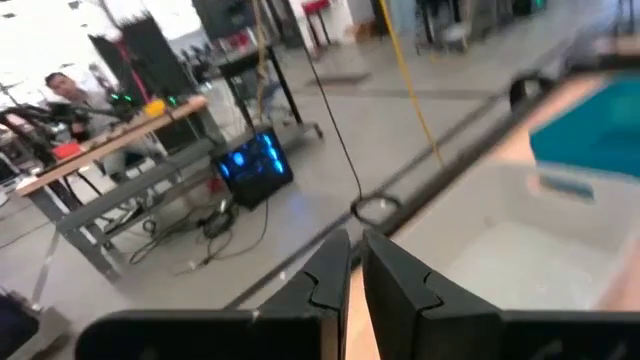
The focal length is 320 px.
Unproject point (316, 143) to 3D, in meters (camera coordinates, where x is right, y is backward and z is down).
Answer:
(-0.060, -3.154, -0.388)

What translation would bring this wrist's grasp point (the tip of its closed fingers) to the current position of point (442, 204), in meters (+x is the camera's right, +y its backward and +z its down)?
(0.109, -0.211, 0.002)

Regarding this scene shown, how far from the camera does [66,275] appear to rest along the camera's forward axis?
2.636 metres

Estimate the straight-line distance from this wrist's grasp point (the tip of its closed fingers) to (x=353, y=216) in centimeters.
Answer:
185.6

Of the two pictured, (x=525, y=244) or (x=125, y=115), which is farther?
(x=125, y=115)

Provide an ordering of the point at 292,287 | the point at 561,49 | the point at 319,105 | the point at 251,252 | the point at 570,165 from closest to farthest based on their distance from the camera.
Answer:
the point at 292,287, the point at 570,165, the point at 251,252, the point at 561,49, the point at 319,105

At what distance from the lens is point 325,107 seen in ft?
12.997

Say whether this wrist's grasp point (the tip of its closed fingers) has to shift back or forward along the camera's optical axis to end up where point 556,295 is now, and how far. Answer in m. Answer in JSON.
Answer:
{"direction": "forward", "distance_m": 0.164}

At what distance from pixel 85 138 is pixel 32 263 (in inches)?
55.63

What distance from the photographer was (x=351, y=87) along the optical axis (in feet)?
14.015

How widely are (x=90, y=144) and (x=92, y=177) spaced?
0.672 metres

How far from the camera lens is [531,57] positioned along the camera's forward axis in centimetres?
300.3

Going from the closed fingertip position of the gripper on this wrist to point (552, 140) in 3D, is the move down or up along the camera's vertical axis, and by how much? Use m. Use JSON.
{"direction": "up", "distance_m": 0.072}

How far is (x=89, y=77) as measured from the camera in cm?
277.9

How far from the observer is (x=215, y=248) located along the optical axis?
223.7cm

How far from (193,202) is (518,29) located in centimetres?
412.9

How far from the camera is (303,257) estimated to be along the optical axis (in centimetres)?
185.1

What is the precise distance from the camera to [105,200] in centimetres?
224.1

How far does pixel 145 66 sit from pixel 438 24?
3.741m

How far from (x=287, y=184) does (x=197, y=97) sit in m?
0.989

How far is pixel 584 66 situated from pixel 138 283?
2546 millimetres

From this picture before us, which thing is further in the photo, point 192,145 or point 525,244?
point 192,145

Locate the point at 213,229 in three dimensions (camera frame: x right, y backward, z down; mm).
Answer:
(-810, -2403, 342)

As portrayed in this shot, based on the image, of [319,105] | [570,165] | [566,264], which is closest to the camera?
[566,264]

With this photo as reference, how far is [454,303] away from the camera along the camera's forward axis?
0.198 ft

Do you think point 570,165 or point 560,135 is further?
point 560,135

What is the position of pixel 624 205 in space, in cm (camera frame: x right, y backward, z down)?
(23.5, -24.9, 1.7)
